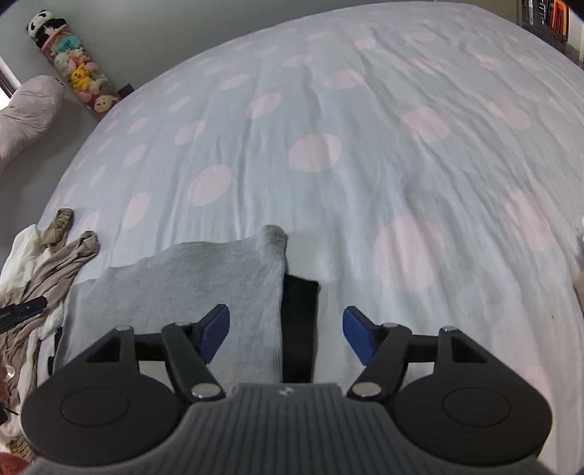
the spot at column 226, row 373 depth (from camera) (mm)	218
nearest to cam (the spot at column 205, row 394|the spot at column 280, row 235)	spot at column 205, row 394
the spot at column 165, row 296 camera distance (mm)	280
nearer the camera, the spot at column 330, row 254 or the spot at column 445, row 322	spot at column 445, row 322
